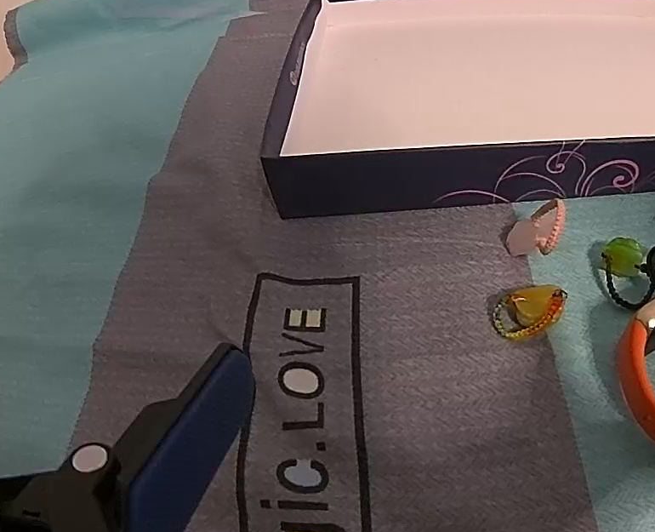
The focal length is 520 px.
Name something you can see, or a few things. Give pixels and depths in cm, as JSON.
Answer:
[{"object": "cloth", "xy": [57, 210], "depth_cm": 25.1}]

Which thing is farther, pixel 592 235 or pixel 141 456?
pixel 592 235

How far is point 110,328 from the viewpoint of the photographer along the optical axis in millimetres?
195

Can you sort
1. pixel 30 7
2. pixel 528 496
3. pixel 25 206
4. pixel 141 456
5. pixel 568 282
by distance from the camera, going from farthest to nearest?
pixel 30 7 > pixel 25 206 > pixel 568 282 > pixel 528 496 > pixel 141 456

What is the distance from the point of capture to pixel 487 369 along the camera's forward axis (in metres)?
0.158

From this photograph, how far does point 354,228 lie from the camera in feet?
0.682

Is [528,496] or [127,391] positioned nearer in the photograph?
[528,496]

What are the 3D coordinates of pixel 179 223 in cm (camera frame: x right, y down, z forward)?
(-6.7, -1.7, 22.7)

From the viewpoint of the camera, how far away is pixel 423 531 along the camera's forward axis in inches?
5.12

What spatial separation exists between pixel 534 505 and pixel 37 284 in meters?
0.219

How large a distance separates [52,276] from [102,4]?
0.303 m

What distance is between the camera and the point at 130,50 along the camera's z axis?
1.243 ft

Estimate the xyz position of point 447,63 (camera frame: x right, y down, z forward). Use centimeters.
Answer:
(6.5, -11.3, 27.2)

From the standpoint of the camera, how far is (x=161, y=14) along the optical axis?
1.320ft

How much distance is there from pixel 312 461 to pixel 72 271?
0.463ft

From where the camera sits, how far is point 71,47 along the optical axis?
41.8 centimetres

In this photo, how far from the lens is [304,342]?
177 mm

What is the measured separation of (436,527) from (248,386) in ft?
0.218
